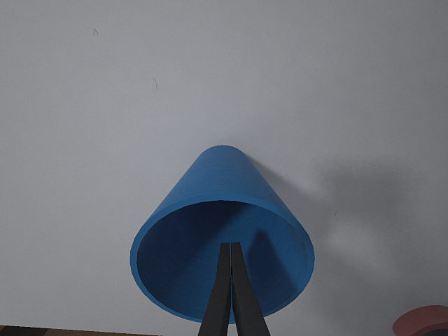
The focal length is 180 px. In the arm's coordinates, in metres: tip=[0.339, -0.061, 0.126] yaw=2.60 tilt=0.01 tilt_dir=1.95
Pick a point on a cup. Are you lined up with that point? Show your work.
Cup: pixel (200, 230)
Going straight down, the gripper lands at: (226, 177)
Offset right in the picture ~ -0.022 m
Offset up in the picture ~ -0.024 m
Picture right, in the arm's axes = (cos(yaw), sin(yaw)) = (cos(2.60), sin(2.60)) = (-0.857, 0.516)
Picture up, in the arm's axes = (-sin(yaw), cos(yaw)) = (-0.516, -0.857)
Move = offset right * picture right + offset up * picture up = -0.022 * (-0.857, 0.516) + (-0.024) * (-0.516, -0.857) = (0.031, 0.009) m
Target = tip + move = (0.339, -0.061) + (0.031, 0.009) = (0.370, -0.052) m
Distance to move = sqrt(0.031**2 + 0.009**2) = 0.032 m
Lined up (within 0.02 m)? 0.032 >= 0.02, so no
